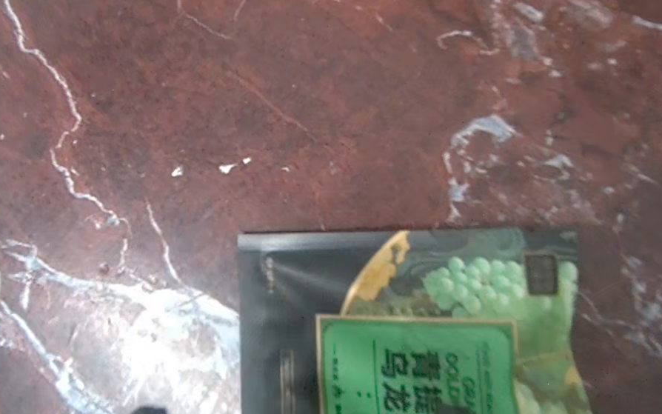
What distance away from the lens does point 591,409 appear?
0.139 m

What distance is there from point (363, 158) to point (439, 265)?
1.35 inches

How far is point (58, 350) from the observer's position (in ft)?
0.490

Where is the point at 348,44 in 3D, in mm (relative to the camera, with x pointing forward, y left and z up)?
(147, -5, 46)

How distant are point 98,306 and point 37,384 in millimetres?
28

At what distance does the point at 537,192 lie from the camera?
0.141 m

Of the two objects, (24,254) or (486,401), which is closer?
(486,401)

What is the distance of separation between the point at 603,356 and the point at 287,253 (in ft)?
0.282

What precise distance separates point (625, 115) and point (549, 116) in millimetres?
19

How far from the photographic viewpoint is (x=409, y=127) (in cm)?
14.5

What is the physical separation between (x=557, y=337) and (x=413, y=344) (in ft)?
0.121

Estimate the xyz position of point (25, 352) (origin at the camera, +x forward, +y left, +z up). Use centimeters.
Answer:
(15.0, 9.3, -4.0)

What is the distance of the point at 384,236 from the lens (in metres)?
0.140

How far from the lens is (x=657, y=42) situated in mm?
140

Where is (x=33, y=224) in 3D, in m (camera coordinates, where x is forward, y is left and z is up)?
(0.152, 0.094, -0.005)

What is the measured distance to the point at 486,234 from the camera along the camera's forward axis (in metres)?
0.136

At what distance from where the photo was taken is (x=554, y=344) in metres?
0.136

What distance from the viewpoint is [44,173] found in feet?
0.501

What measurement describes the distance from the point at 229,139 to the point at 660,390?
0.129m
